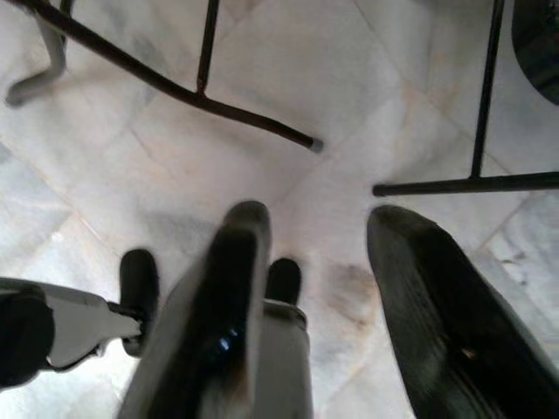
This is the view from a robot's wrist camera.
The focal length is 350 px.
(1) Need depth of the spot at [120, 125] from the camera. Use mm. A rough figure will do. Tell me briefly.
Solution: Looks like 694 millimetres.
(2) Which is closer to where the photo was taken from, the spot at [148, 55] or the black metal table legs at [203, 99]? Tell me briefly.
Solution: The black metal table legs at [203, 99], it seems.
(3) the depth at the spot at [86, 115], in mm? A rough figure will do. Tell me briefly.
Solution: I'd say 701 millimetres.
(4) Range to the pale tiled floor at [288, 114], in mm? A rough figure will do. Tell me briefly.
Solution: Maybe 681 millimetres.
